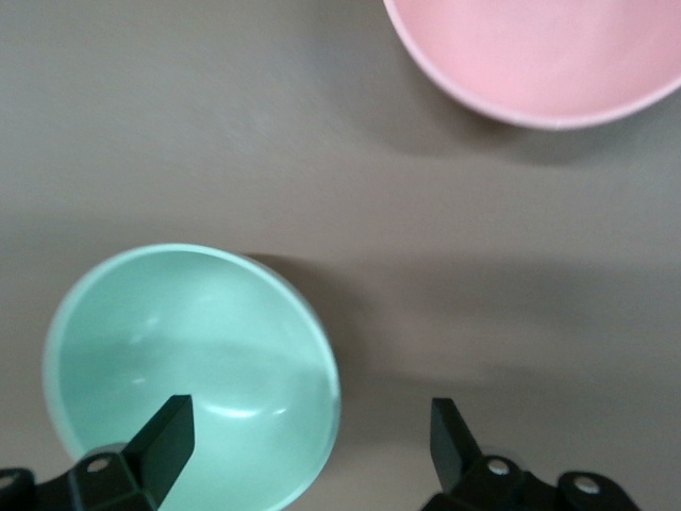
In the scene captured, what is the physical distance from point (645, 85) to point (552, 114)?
0.106 ft

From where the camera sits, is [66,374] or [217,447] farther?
[217,447]

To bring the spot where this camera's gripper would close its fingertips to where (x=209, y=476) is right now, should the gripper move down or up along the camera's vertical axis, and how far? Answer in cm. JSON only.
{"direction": "down", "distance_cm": 5.3}

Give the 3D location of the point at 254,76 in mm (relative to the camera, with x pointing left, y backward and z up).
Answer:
(45, -209, 92)

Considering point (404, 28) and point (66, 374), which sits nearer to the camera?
point (404, 28)

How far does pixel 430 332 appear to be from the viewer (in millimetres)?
219

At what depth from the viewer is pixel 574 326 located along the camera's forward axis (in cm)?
21.0

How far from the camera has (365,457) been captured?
0.234 m

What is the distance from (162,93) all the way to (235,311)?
122 millimetres

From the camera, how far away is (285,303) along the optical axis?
215 mm

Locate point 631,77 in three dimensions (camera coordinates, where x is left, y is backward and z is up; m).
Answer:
(-0.112, -0.158, 0.070)

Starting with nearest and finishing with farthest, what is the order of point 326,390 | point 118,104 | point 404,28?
point 404,28
point 326,390
point 118,104

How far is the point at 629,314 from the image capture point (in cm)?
20.6

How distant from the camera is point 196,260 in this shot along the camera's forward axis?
192mm

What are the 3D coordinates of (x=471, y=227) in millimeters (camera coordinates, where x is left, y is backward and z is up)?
(-65, -208, 15)

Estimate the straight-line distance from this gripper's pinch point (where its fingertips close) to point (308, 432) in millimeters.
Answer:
44

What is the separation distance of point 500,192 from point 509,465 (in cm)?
13.7

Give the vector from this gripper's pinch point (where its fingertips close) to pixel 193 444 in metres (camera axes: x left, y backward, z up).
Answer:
(0.045, 0.013, -0.009)

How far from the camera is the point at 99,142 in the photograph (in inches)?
8.82

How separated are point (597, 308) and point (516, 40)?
136 mm

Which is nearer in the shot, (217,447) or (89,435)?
(89,435)

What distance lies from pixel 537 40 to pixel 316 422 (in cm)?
20.4

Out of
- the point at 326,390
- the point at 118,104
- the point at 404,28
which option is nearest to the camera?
the point at 404,28

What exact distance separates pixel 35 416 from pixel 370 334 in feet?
0.712

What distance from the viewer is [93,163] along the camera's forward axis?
0.226m

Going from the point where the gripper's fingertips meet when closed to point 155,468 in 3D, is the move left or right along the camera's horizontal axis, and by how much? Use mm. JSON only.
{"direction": "left", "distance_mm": 44}

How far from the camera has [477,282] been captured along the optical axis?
0.212m
